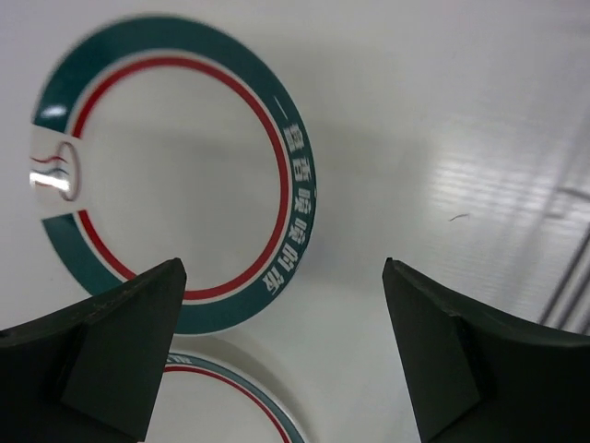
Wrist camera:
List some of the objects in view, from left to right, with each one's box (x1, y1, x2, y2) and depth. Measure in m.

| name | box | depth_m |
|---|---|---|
| white plate with green rim | [30, 16, 316, 334] | 0.236 |
| white plate with green rim | [146, 353, 308, 443] | 0.273 |

